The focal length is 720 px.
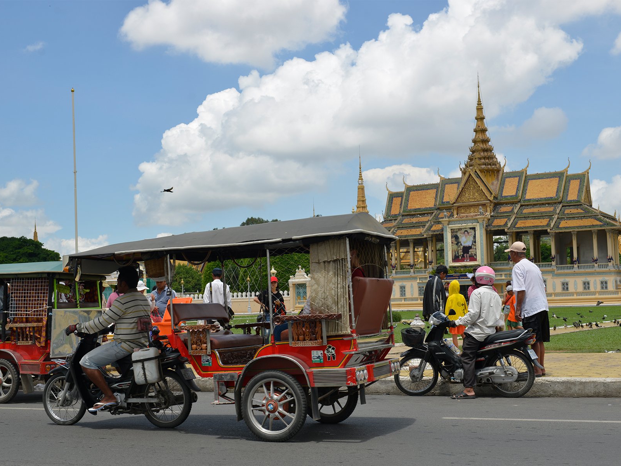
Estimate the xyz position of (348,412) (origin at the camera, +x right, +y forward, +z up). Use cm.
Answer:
(40, 761, -188)

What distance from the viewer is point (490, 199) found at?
6301 centimetres

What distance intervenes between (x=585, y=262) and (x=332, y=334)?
61060mm

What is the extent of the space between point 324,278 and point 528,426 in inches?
98.1

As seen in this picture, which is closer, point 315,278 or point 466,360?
point 315,278

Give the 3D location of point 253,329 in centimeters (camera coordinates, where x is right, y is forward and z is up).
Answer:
(-107, 1358, -181)

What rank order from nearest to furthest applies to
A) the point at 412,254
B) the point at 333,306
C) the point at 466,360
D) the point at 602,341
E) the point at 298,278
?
the point at 333,306, the point at 466,360, the point at 602,341, the point at 298,278, the point at 412,254

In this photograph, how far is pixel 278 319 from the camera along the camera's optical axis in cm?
740

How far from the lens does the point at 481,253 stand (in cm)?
6238

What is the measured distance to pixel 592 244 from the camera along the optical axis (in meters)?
63.3

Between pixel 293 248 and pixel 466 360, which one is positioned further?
pixel 466 360

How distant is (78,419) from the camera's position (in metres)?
7.77

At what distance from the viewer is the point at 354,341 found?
659 centimetres

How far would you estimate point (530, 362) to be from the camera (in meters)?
8.94

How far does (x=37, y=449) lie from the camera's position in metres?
6.58

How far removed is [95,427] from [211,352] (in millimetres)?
1732

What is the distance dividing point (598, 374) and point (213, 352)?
574 centimetres

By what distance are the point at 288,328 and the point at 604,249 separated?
196 feet

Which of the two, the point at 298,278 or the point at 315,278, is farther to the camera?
the point at 298,278

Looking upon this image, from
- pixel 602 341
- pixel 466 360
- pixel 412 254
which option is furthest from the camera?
pixel 412 254

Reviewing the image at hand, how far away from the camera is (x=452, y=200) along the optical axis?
2568 inches

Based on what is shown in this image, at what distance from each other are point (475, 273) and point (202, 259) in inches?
139

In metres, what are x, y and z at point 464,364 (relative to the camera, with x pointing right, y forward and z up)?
(1.92, 9.03, -1.64)
